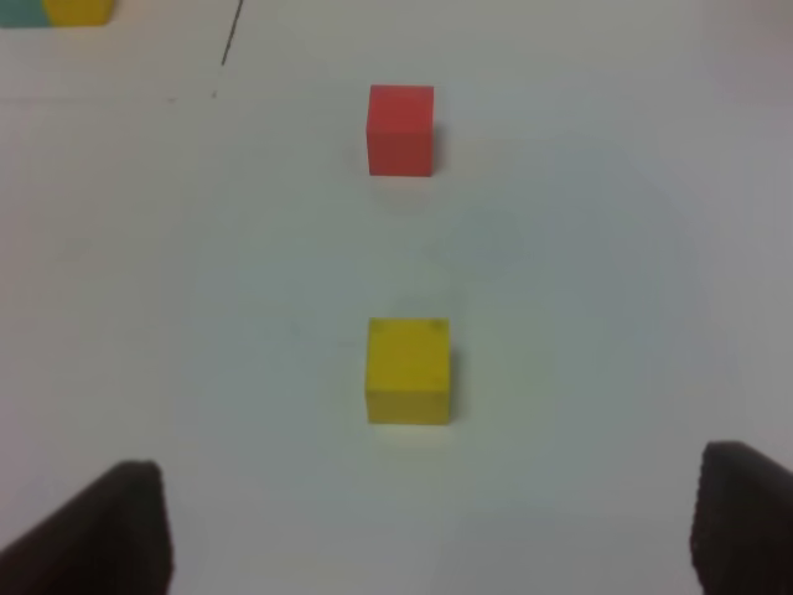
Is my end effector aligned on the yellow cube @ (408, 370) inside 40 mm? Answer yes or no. no
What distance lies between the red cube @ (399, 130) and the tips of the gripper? around 351 mm
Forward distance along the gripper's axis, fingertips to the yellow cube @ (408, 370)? around 213 mm
